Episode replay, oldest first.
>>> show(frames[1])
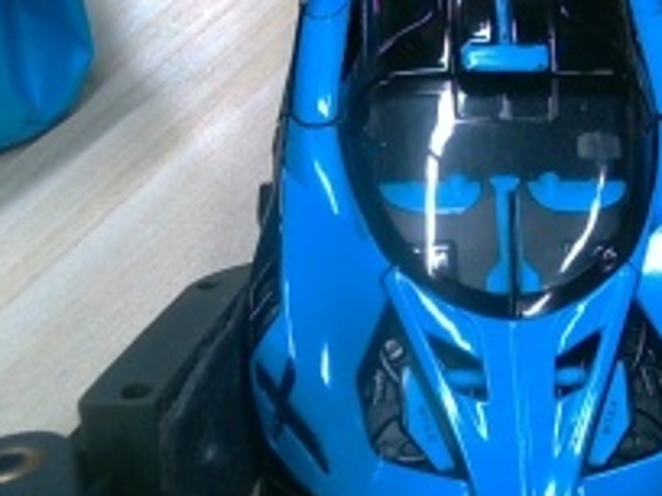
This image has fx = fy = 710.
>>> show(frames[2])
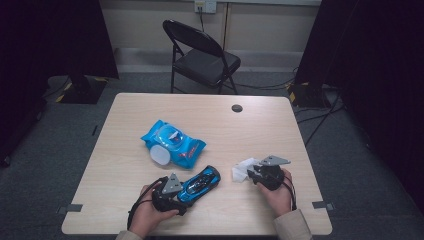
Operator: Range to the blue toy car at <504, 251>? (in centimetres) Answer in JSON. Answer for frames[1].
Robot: {"answer_cm": 7.9}
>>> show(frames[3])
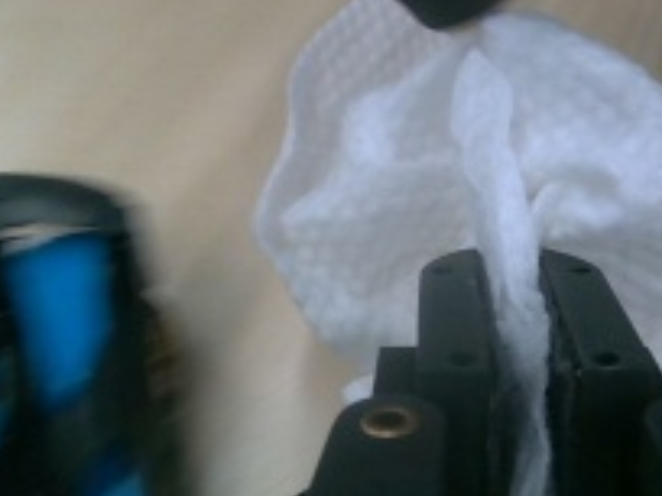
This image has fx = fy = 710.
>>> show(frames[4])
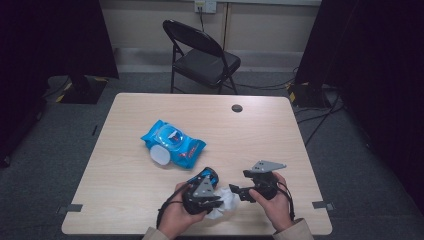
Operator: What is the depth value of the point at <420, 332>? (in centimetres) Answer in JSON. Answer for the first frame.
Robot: {"answer_cm": 7.7}
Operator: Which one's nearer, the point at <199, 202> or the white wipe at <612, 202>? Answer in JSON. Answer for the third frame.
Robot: {"answer": "white wipe at <612, 202>"}
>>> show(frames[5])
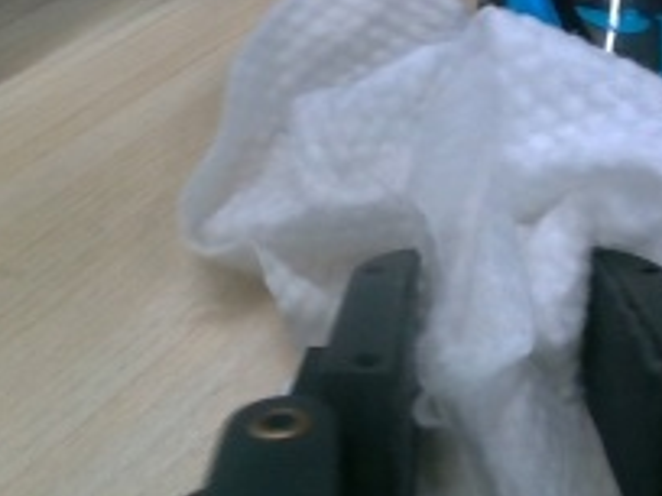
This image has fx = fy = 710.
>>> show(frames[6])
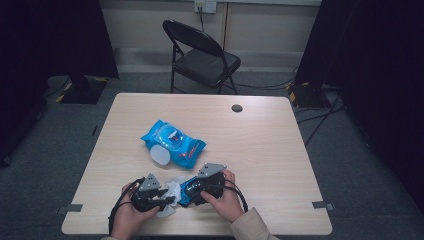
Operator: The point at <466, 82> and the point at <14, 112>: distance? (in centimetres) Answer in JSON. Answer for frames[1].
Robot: {"answer_cm": 8.3}
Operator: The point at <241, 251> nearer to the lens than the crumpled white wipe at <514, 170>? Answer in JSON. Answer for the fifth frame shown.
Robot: {"answer": false}
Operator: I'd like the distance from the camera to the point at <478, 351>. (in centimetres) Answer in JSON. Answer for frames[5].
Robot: {"answer_cm": 7.8}
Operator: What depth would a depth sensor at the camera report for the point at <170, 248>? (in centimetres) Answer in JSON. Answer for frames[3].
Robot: {"answer_cm": 16.5}
